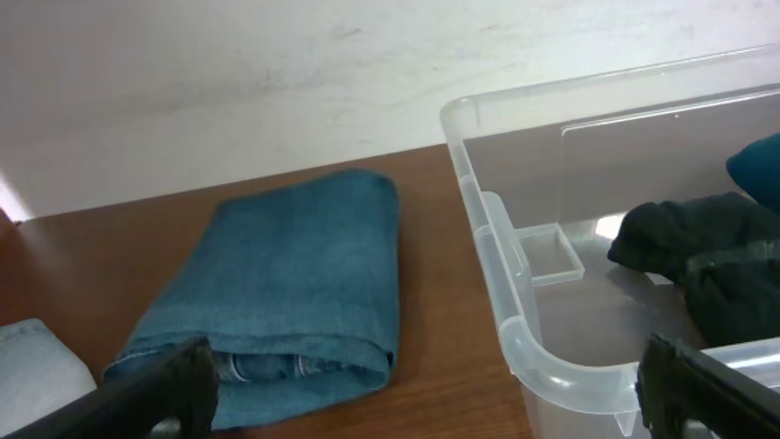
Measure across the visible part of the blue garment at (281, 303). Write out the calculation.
Physical span ~ 19.1 cm
Endpoints: (128, 343), (397, 273)
Span in the image = sqrt((397 - 128)**2 + (343 - 273)**2) = 278 px
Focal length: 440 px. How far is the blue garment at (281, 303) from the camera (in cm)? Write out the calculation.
Depth = focal length * physical span / span in the image = 440 * 19.1 / 278 = 30.2 cm
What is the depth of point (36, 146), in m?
0.590
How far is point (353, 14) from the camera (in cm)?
54.0
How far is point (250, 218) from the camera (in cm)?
40.8
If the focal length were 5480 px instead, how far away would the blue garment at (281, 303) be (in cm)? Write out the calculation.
Depth = focal length * physical span / span in the image = 5480 * 19.1 / 278 = 376.5 cm
